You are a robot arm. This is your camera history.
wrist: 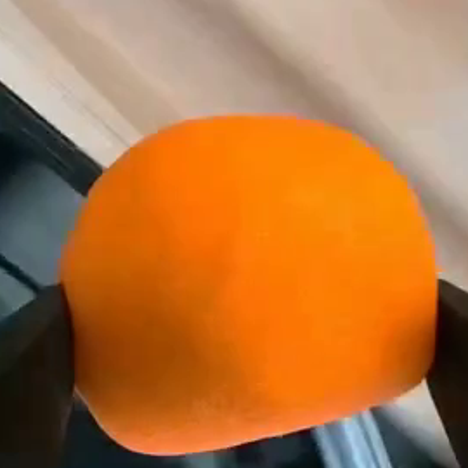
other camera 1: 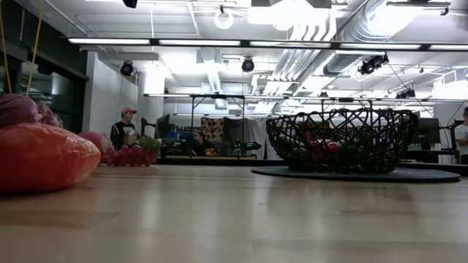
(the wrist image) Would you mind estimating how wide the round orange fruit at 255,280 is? 0.062m
